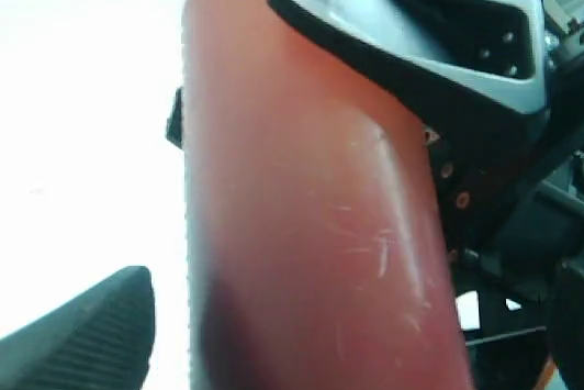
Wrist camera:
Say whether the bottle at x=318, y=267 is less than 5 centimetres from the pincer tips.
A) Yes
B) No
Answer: A) Yes
